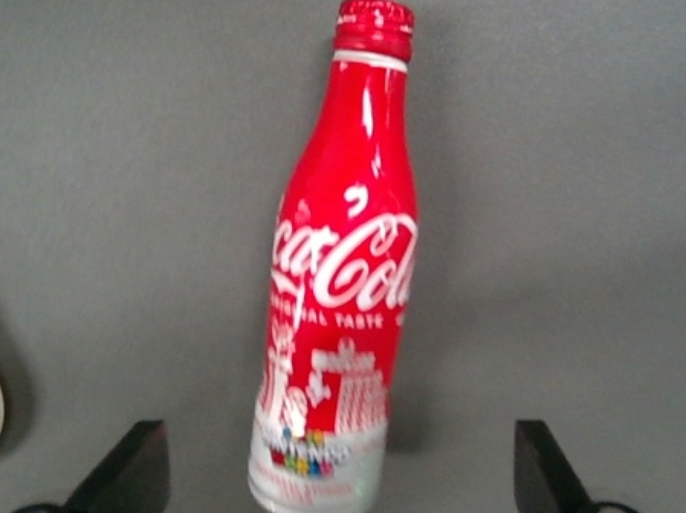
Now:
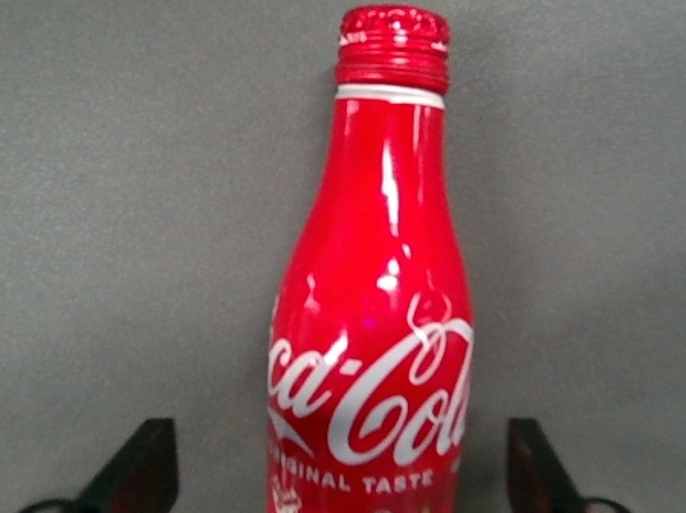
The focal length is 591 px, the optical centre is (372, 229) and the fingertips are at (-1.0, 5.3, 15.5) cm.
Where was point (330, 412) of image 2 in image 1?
[316, 270]
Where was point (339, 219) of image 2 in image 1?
[331, 141]
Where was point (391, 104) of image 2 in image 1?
[370, 66]
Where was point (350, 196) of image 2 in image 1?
[339, 126]
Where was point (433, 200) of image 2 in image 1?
[395, 133]
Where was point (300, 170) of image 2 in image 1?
[302, 112]
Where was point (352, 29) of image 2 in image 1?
[346, 12]
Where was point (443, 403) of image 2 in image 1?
[392, 271]
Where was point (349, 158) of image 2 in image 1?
[339, 100]
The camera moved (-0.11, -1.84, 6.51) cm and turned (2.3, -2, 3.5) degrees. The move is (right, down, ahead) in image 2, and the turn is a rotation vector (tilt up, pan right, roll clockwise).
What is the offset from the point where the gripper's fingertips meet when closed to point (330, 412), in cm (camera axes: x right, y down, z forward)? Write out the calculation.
Same point in image 1: (316, 270)
Lens distortion: small
Without the rotation = (316, 270) rotated by (-2.3, 2, -3.5) degrees = (340, 296)
Disparity in y = 296 - 412 = -116 px
Pixels from centre = 296 - 229 = 67 px
Depth = (focal length * move down - pixels from centre * move ahead) / disparity = (591 * (-1.84) - 67 * 6.51) / (-116) = (-1087.44 - 436.17) / (-116) = -1523.61 / (-116) = 13.1 cm
Right of the camera = (x - centre x) * depth / focal length = (330 - 372) * 13.1 / 591 = -0.9 cm
Down from the camera = (y - centre y) * depth / focal length = (412 - 229) * 13.1 / 591 = 4.1 cm
Offset = (right, down, depth) - fingertips = (-0.9, 4.1, 13.1) - (-1.0, 5.3, 15.5) = (0.1, -1.2, -2.4) cm
Between the fingers? maybe
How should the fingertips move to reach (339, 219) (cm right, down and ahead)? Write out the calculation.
Same point in image 1: (331, 141)
Lens distortion: small
Without the rotation = (331, 141) rotated by (-2.3, 2, -3.5) degrees = (347, 167)
Disparity in y = 167 - 219 = -52 px
Pixels from centre = 167 - 229 = -62 px
Depth = (focal length * move down - pixels from centre * move ahead) / disparity = (591 * (-1.84) - (-62) * 6.51) / (-52) = (-1087.44 - (-403.62)) / (-52) = -683.82 / (-52) = 13.2 cm
Right of the camera = (x - centre x) * depth / focal length = (339 - 372) * 13.2 / 591 = -0.7 cm
Down from the camera = (y - centre y) * depth / focal length = (219 - 229) * 13.2 / 591 = -0.2 cm
Offset = (right, down, depth) - fingertips = (-0.7, -0.2, 13.2) - (-1.0, 5.3, 15.5) = (0.3, -5.5, -2.3) cm
Between the fingers? no
